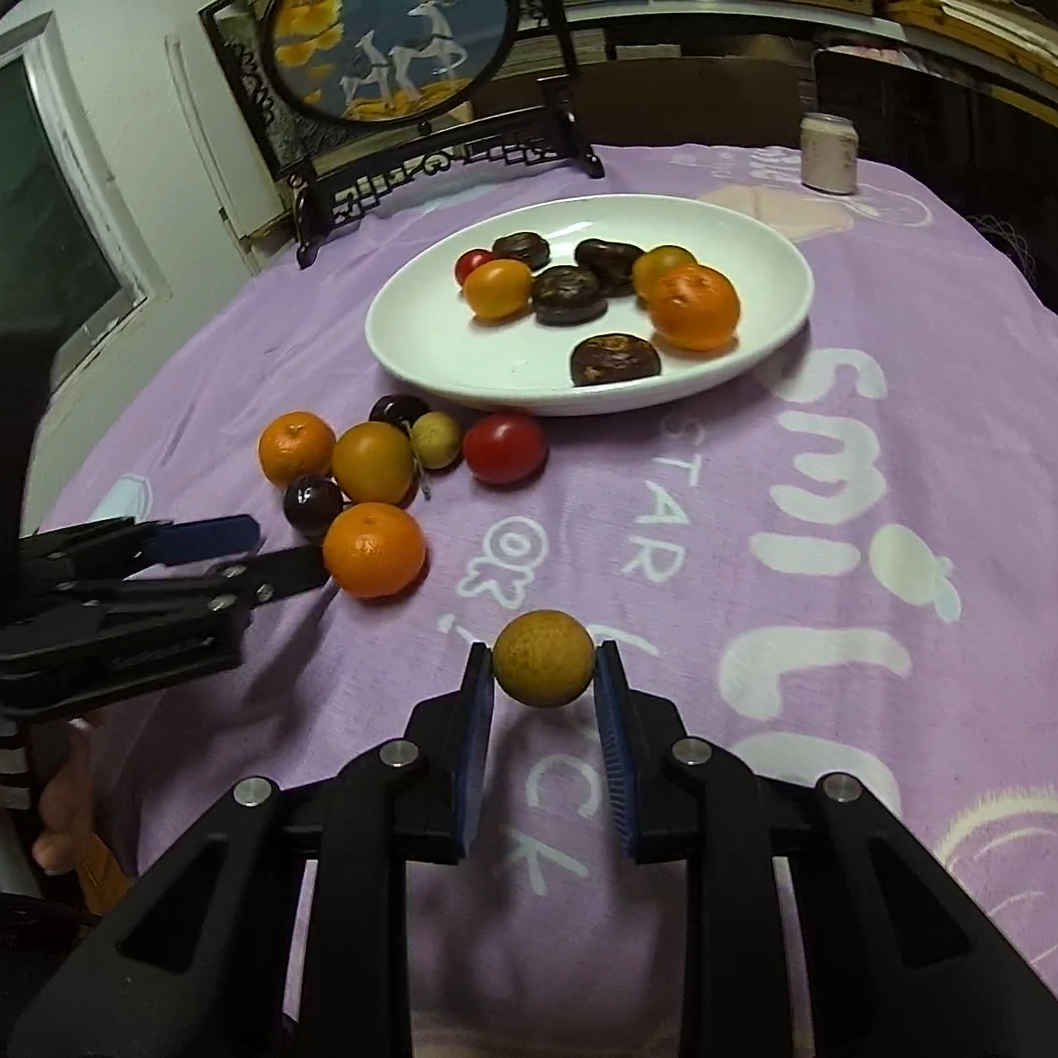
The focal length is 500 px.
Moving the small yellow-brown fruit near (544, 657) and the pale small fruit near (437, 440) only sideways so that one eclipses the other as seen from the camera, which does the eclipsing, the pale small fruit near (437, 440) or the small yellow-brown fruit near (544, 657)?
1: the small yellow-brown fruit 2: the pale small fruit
1
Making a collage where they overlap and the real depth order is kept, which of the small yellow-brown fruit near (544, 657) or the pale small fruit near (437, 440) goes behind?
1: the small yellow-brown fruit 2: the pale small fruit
2
